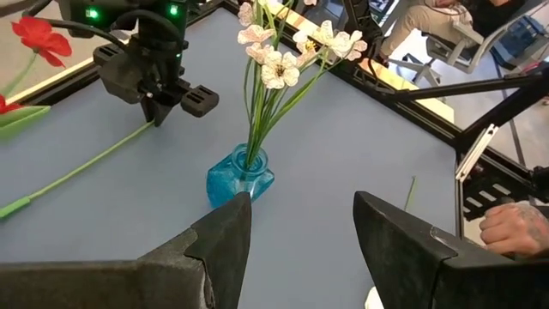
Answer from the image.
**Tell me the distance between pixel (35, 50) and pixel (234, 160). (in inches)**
Around 7.9 inches, point to point.

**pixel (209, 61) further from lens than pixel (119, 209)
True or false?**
True.

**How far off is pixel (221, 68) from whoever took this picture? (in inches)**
It's roughly 23.7 inches from the lens.

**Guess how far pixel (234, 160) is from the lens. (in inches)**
13.1 inches, roughly.

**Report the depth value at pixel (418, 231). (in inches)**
About 2.8 inches.

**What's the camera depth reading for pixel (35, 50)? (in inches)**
That's 7.8 inches.

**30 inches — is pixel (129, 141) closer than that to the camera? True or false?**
True.

